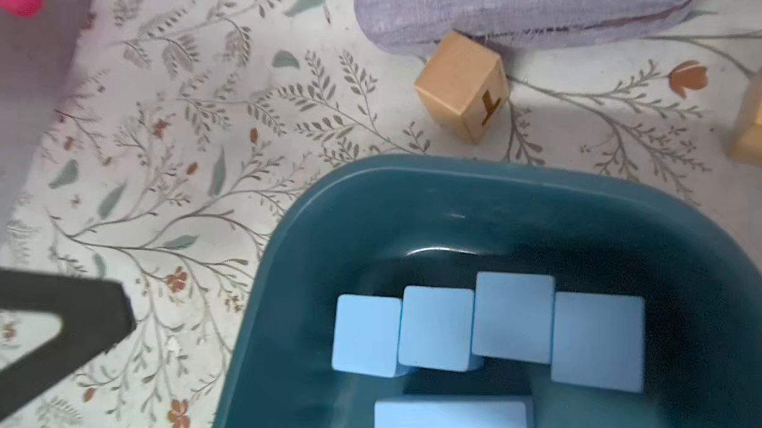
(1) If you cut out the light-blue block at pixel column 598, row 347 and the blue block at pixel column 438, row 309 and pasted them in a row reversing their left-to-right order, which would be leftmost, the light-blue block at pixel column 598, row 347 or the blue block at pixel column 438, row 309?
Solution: the light-blue block
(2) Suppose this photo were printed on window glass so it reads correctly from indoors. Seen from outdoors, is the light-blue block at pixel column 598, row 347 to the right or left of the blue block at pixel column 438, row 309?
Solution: left
